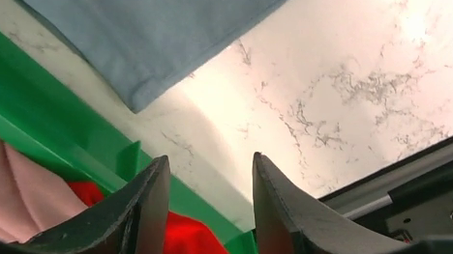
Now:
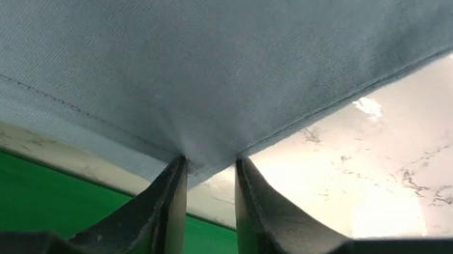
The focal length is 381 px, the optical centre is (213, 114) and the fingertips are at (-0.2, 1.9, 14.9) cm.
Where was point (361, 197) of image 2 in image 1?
[269, 134]
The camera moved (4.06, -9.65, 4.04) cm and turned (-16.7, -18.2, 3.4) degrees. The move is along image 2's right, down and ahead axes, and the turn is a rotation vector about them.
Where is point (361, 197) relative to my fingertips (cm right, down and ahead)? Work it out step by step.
Same point in image 1: (269, 134)
Lens distortion: small
Corrected for the turn = (269, 134) rotated by (16.7, 18.2, -3.4) degrees = (406, 8)
Disparity in y = 8 - 197 = -189 px
Pixels from centre = 8 - 114 = -106 px
Depth = (focal length · move down - pixels from centre · move ahead) / disparity = (381 · (-9.65) - (-106) · 4.04) / (-189) = (-3676.65 - (-428.24)) / (-189) = -3248.41 / (-189) = 17.2 cm
Right of the camera = (x - centre x) · depth / focal length = (361 - 213) · 17.2 / 381 = 6.7 cm
Down from the camera = (y - centre y) · depth / focal length = (197 - 114) · 17.2 / 381 = 3.7 cm
From the fingertips = (right, down, depth) - fingertips = (6.7, 3.7, 17.2) - (-0.2, 1.9, 14.9) = (6.9, 1.8, 2.3) cm
Between the fingers? no
